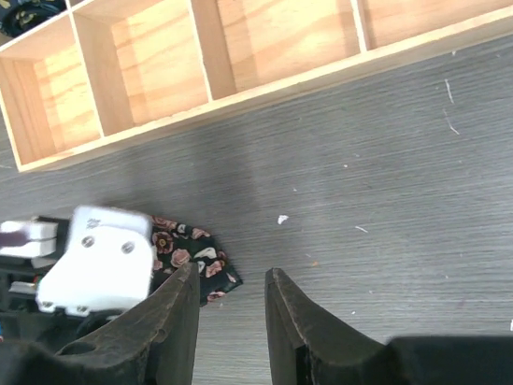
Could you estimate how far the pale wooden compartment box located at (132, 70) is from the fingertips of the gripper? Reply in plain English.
Measured at the fingertips, my distance to the pale wooden compartment box located at (132, 70) is 11.5 in.
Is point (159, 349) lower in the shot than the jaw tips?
Yes.
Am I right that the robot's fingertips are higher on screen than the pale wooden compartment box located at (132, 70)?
No.
